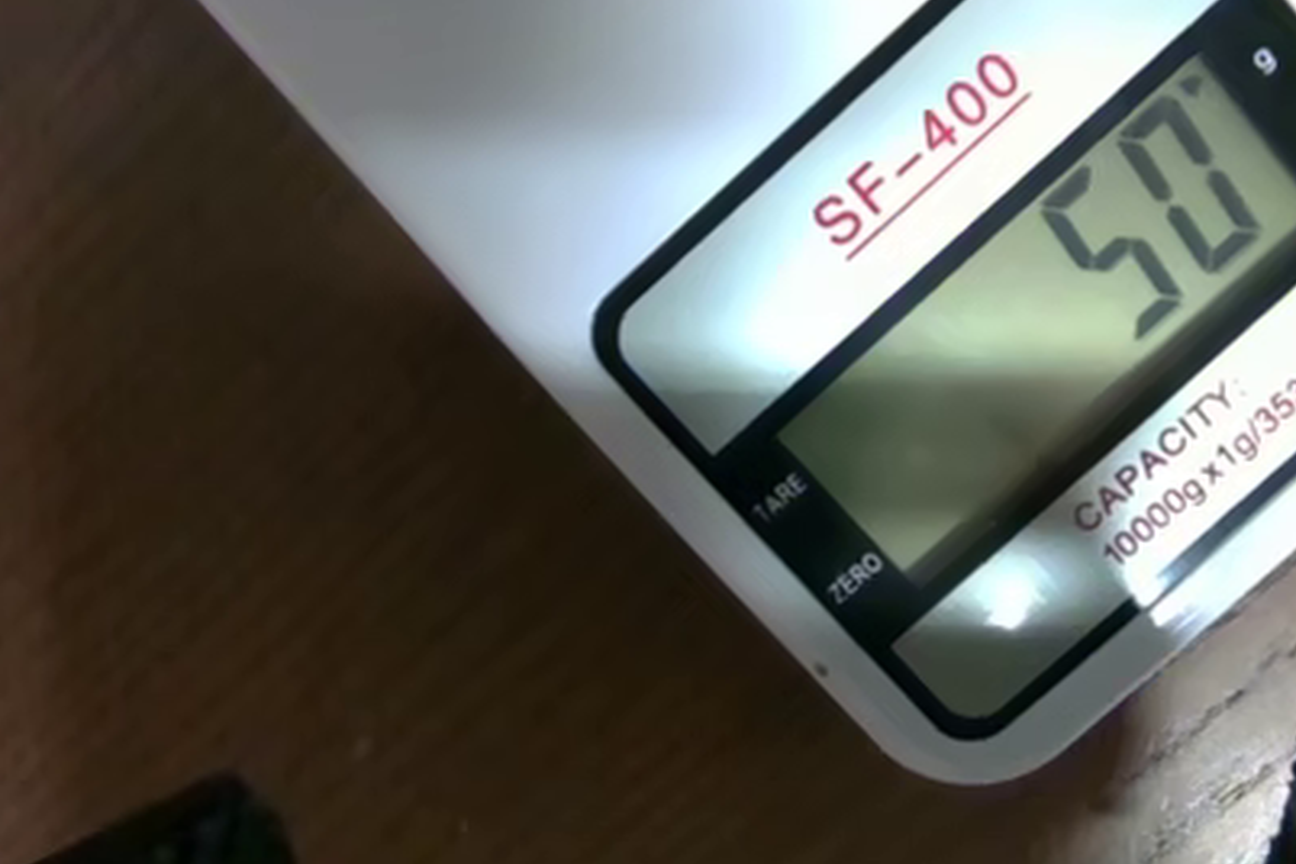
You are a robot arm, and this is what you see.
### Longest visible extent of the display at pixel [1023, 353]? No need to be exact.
Around 5 centimetres

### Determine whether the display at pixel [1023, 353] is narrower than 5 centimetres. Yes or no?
Yes

